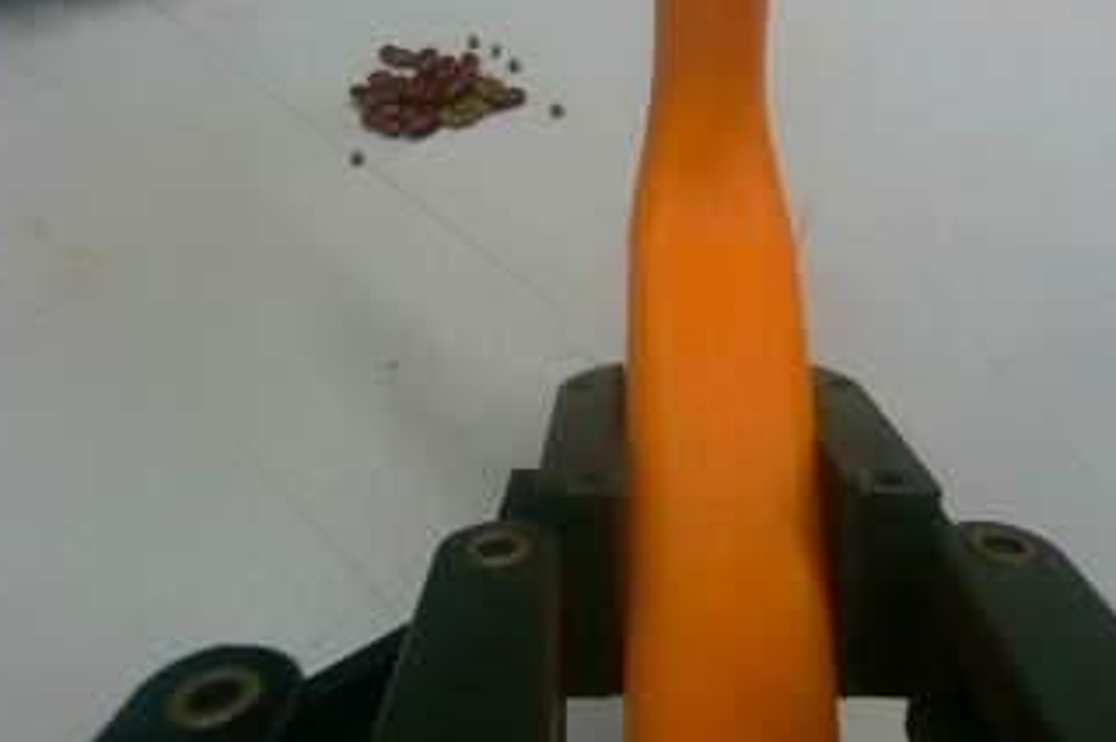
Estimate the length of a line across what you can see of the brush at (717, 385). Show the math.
Real span ~ 2.2 cm
Endpoints: (624, 385), (809, 385)
Span in pixels = 809 - 624 = 185 px
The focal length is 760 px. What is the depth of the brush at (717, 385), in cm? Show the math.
Distance = focal length * real span / span in pixels = 760 * 2.2 / 185 = 9.0 cm
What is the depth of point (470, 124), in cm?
27.8
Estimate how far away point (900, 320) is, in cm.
23.1
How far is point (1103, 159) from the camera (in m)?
0.269
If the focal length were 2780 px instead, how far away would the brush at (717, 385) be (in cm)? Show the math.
Distance = focal length * real span / span in pixels = 2780 * 2.2 / 185 = 33.1 cm
